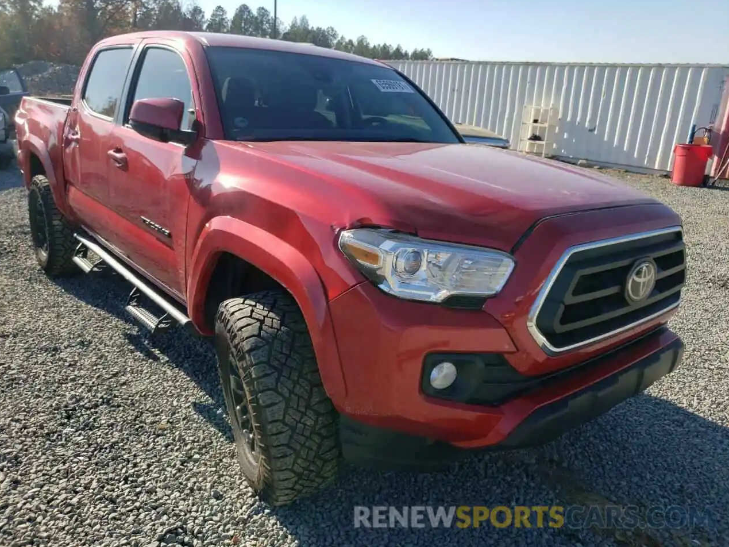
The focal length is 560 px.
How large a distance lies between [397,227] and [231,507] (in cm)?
136

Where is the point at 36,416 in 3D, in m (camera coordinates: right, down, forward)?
(-1.63, 0.71, 2.80)

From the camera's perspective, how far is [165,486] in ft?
7.76

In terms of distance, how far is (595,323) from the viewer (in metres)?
2.04

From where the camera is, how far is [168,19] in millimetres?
45470

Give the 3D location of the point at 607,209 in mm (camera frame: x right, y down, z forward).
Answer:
(902, -238, 2092)

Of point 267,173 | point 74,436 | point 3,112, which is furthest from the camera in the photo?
point 3,112

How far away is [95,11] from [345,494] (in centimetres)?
4738

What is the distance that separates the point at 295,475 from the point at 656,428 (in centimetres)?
201

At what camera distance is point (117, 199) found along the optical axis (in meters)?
3.39

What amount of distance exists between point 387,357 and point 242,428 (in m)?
0.98

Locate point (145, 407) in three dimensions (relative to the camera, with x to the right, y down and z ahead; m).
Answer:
(-1.15, 0.70, 2.95)

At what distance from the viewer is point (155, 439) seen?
2678 mm

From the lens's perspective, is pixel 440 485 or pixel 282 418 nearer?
pixel 282 418

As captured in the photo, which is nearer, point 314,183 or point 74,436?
point 314,183

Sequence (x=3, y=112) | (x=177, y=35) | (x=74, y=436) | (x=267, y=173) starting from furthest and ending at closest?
(x=3, y=112) > (x=177, y=35) > (x=74, y=436) > (x=267, y=173)

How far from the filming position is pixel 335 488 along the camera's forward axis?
2.43 meters

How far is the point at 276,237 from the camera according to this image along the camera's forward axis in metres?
2.05

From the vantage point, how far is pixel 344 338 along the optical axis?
70.9 inches

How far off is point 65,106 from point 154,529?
12.8 ft

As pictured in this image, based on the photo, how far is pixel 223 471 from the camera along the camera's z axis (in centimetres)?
249

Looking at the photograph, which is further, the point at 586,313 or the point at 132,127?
the point at 132,127

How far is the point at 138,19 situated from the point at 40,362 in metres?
46.8
